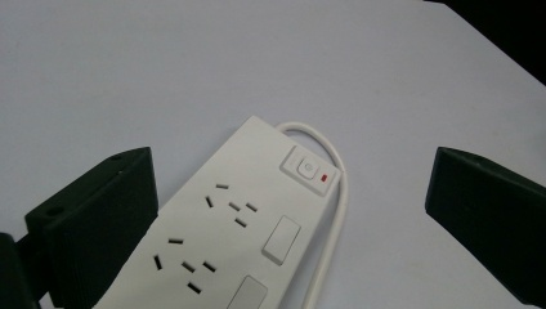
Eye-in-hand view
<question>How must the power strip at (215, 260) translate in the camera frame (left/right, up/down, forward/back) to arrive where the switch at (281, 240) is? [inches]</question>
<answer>1.5 inches right, 0.2 inches up, 0.7 inches forward</answer>
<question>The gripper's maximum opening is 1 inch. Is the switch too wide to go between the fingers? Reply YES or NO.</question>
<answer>NO</answer>
